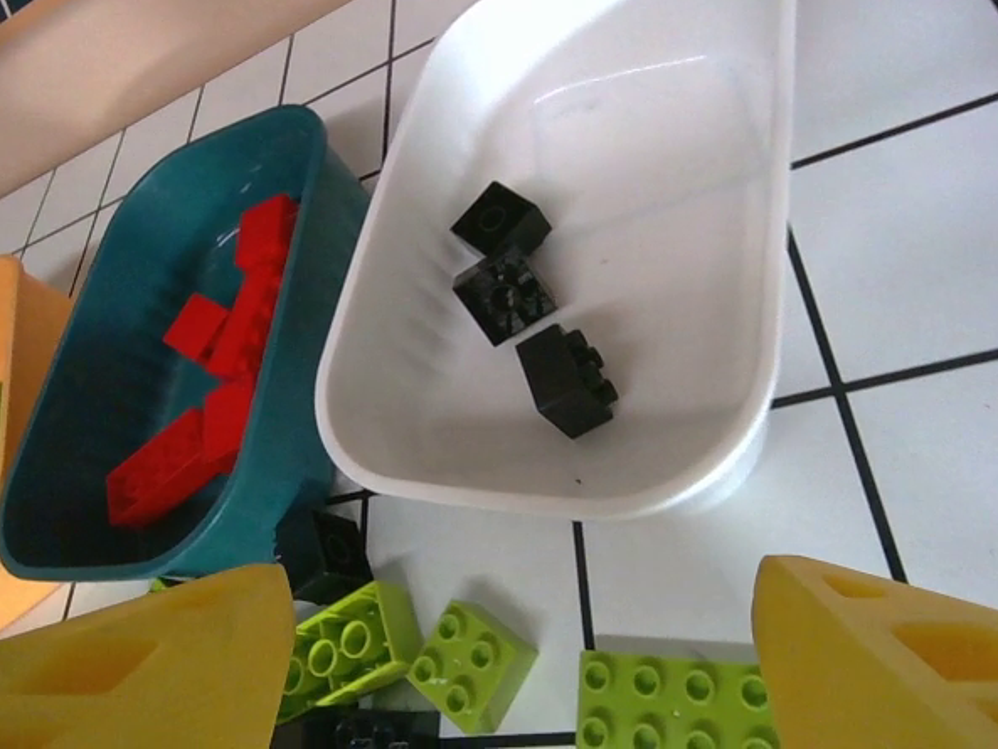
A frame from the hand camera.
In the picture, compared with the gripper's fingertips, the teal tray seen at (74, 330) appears higher.
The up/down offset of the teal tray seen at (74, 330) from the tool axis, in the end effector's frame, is 7.6 centimeters down.
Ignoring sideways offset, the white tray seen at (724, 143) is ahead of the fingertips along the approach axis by 23.1 centimeters.
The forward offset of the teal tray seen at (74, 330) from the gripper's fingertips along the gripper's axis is 25.5 centimeters.
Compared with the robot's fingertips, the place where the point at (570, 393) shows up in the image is higher.
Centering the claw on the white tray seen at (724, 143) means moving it 9.3 centimeters to the right and 2.5 centimeters up.
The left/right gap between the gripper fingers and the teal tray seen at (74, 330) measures 23.5 centimeters to the left.
